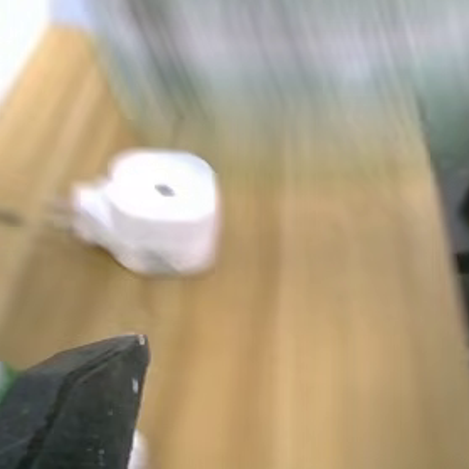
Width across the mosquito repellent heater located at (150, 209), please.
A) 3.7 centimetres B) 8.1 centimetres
B
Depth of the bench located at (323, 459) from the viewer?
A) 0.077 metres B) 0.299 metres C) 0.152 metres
B
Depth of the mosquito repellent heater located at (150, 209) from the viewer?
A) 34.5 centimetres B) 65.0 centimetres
A
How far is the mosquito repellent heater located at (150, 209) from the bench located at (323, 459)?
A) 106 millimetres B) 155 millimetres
B
